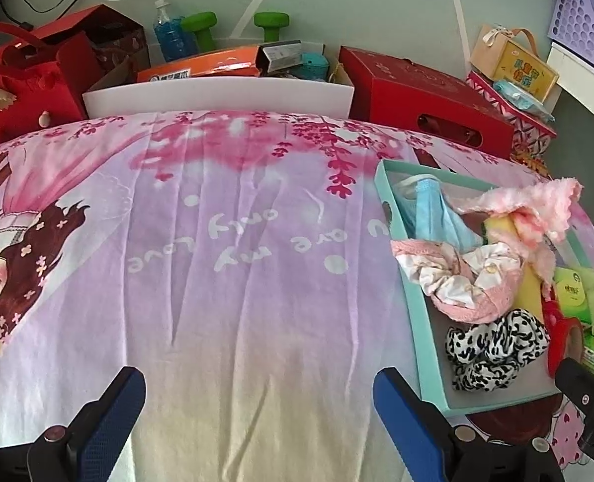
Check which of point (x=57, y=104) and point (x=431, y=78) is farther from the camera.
point (x=431, y=78)
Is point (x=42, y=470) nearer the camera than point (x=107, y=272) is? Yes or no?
Yes
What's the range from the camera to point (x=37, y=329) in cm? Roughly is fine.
15
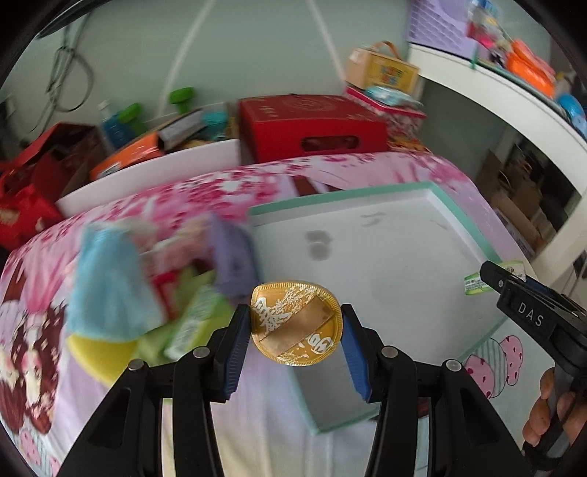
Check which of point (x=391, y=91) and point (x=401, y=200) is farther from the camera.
point (x=391, y=91)
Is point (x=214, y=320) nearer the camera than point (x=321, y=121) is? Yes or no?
Yes
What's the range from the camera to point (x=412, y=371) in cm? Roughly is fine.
6
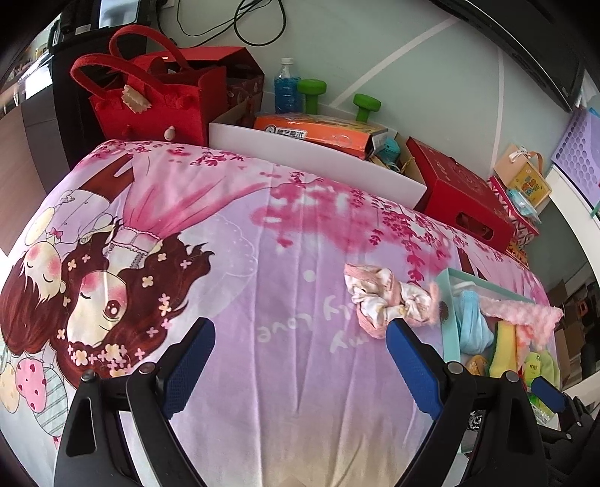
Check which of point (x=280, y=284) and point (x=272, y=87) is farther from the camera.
point (x=272, y=87)
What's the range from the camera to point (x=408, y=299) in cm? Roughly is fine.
20
